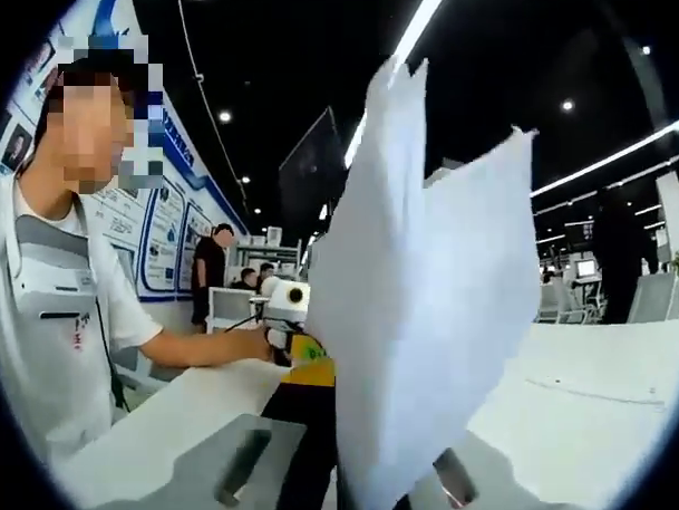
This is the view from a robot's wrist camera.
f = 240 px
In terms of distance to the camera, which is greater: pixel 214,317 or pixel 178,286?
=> Pixel 178,286
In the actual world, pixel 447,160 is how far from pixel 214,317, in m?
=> ~3.43 m
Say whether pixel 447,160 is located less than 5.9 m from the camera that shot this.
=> Yes
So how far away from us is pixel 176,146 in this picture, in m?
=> ~1.86 m
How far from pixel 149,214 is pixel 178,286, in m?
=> ~1.01 m
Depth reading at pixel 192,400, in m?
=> ~0.23 m
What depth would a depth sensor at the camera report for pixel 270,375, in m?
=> ~0.39 m
